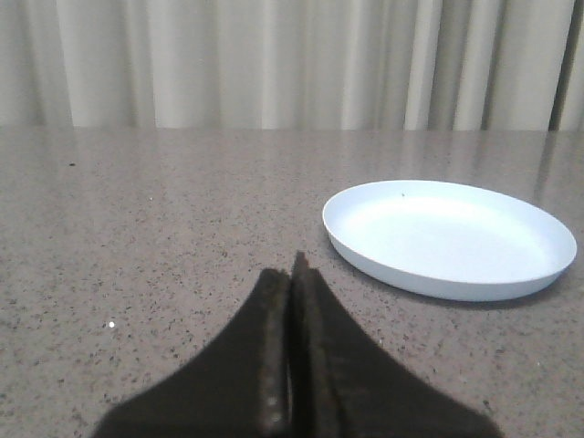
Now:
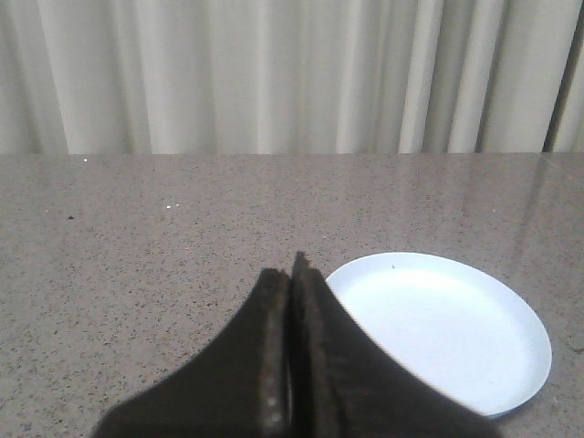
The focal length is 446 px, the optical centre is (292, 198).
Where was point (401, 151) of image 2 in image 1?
[406, 129]
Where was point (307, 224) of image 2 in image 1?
[313, 175]
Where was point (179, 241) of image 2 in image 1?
[182, 183]
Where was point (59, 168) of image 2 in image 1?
[62, 136]
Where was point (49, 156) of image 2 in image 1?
[53, 128]
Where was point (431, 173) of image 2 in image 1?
[437, 145]
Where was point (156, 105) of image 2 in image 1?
[162, 79]
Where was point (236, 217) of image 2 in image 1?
[241, 169]
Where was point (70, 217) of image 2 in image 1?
[71, 166]
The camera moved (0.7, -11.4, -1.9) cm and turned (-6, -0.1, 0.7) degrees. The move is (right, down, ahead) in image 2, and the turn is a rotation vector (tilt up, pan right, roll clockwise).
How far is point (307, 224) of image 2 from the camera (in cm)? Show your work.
Match in image 1: (313, 175)
Lens distortion: small
Corrected for the turn = (313, 175) rotated by (6, 0.1, -0.7) degrees = (313, 127)
Disparity in y = 127 - 224 = -97 px
Pixels from centre = 127 - 198 = -71 px
Depth = (focal length · move down - pixels from centre · move ahead) / disparity = (446 · (-11.4) - (-71) · (-1.9)) / (-97) = (-5084.4 - 134.9) / (-97) = -5219.3 / (-97) = 53.8 cm
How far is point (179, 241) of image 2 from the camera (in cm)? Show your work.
Match in image 1: (182, 183)
Lens distortion: small
Corrected for the turn = (182, 183) rotated by (6, 0.1, -0.7) degrees = (181, 137)
Disparity in y = 137 - 241 = -104 px
Pixels from centre = 137 - 198 = -61 px
Depth = (focal length · move down - pixels from centre · move ahead) / disparity = (446 · (-11.4) - (-61) · (-1.9)) / (-104) = (-5084.4 - 115.9) / (-104) = -5200.3 / (-104) = 50.0 cm
